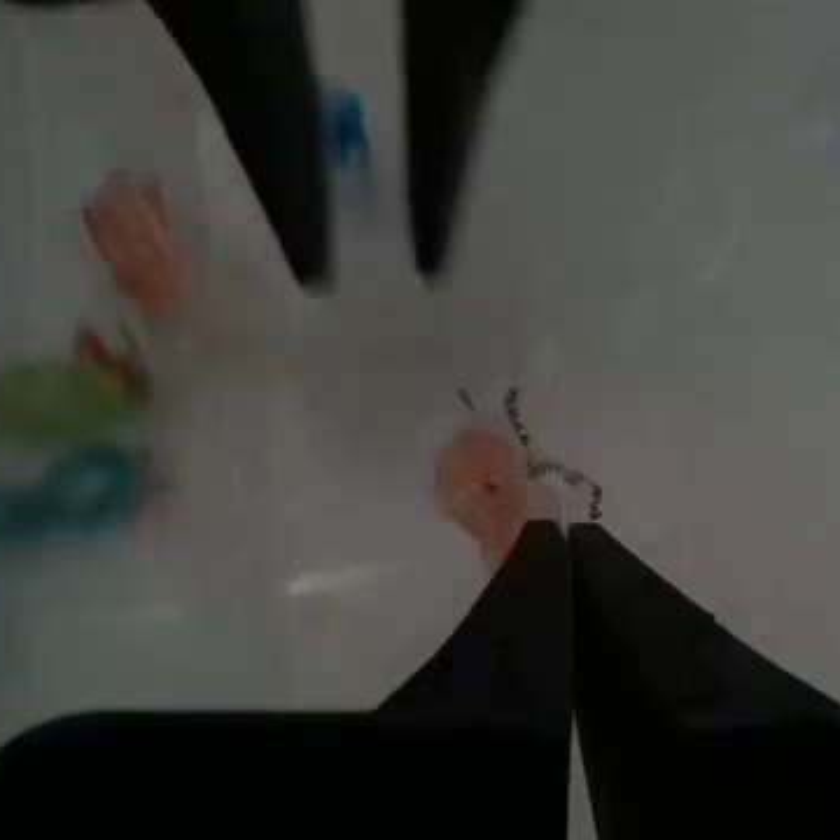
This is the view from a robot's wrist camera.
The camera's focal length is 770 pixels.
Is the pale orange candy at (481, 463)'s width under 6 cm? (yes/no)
Yes
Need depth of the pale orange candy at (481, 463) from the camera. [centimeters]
23.7 cm
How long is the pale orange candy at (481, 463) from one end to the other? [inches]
1.6 in
